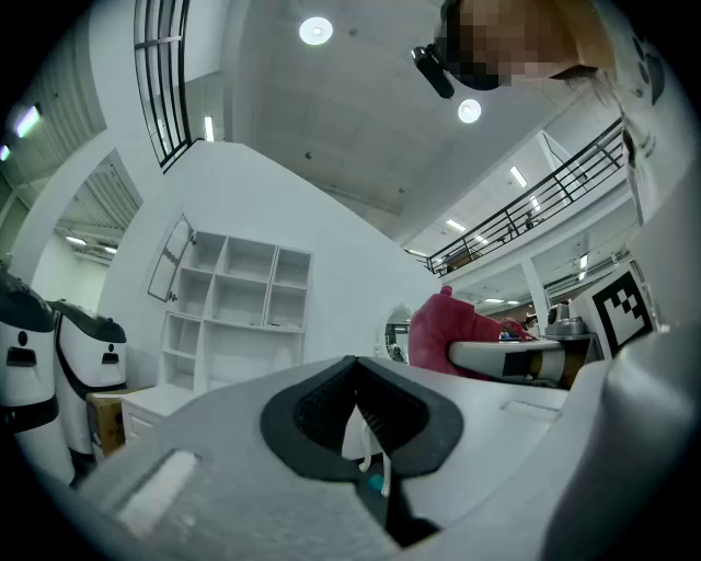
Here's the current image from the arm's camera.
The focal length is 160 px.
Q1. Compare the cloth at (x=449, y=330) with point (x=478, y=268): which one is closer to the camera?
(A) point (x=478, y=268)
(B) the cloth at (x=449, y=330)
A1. (B) the cloth at (x=449, y=330)

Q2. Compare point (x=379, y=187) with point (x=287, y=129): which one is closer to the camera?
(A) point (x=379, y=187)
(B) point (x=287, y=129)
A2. (B) point (x=287, y=129)

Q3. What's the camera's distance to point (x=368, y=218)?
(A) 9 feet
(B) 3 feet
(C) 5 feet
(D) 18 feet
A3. (D) 18 feet

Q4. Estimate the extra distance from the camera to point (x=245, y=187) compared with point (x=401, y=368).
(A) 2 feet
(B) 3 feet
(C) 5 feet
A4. (C) 5 feet

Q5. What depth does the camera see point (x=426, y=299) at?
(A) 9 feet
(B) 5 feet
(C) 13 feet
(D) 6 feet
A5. (D) 6 feet

